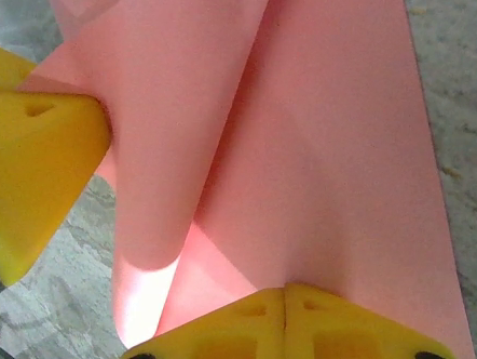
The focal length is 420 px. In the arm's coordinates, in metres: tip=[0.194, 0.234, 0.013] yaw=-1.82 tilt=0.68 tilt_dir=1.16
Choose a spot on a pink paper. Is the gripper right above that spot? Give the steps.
Pink paper: pixel (232, 20)
Where the gripper would land: (289, 303)
Error right in the picture ~ -0.007 m
Error up in the picture ~ 0.061 m
Picture right, in the arm's axes = (cos(yaw), sin(yaw)) = (cos(-1.82), sin(-1.82)) = (-0.247, -0.969)
Picture up, in the arm's axes = (-sin(yaw), cos(yaw)) = (0.969, -0.247)
Move = error right * picture right + error up * picture up = -0.007 * (-0.247, -0.969) + 0.061 * (0.969, -0.247) = (0.061, -0.008) m
Target = tip + move = (0.194, 0.234) + (0.061, -0.008) = (0.255, 0.226) m
Length of the move = sqrt(0.061**2 + (-0.008)**2) = 0.062 m
Lined up (within 0.02 m)? 0.062 >= 0.02, so no
